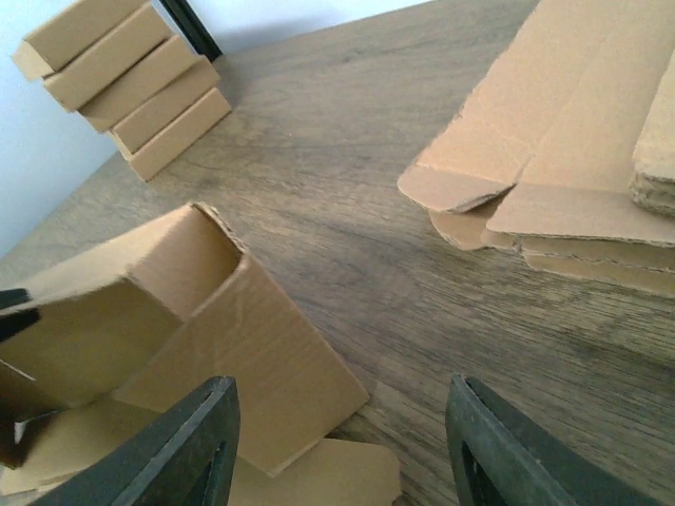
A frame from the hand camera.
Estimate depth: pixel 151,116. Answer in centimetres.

44.9 centimetres.

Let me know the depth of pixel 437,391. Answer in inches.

Its depth is about 6.3 inches.

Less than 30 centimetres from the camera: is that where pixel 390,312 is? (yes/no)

yes

